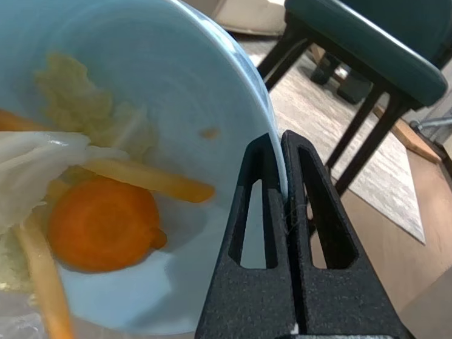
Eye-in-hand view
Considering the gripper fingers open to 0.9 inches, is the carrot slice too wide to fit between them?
Yes

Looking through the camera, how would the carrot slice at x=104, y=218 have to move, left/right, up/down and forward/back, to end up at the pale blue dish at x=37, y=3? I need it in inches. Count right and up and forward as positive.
-0.4, 2.7, -1.1

